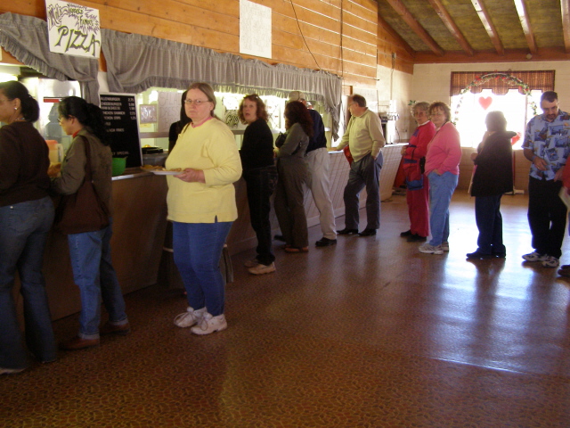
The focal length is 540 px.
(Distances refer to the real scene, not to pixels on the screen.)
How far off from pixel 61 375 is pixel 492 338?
8.73ft

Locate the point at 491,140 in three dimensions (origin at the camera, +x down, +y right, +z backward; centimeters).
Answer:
(-72, 201, -529)

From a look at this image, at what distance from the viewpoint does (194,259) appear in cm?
333

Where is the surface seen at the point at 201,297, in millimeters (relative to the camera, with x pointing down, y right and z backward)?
(563, -563, -3666)

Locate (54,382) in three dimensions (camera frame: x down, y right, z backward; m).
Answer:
(0.91, -1.24, -2.92)

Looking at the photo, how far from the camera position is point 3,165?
109 inches

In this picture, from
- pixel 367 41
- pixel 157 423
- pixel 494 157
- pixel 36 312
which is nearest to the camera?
pixel 157 423

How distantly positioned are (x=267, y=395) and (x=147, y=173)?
6.73 feet

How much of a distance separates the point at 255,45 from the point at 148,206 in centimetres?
317

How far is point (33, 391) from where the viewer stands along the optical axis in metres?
2.82

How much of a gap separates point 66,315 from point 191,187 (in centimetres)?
147

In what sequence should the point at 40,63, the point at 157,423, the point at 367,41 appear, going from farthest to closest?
the point at 367,41, the point at 40,63, the point at 157,423

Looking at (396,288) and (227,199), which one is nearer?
(227,199)

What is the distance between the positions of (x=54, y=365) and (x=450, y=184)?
4000 mm

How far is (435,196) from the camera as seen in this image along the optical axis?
5.59 meters

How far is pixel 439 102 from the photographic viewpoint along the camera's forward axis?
18.6 feet

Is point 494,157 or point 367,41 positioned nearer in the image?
point 494,157

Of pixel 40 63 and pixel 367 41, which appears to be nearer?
pixel 40 63

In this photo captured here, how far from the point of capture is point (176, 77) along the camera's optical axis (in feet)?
17.5

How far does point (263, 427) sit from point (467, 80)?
466 inches

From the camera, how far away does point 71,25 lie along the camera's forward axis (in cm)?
422

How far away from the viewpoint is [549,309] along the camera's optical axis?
4.10m

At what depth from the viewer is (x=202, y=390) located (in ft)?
9.40
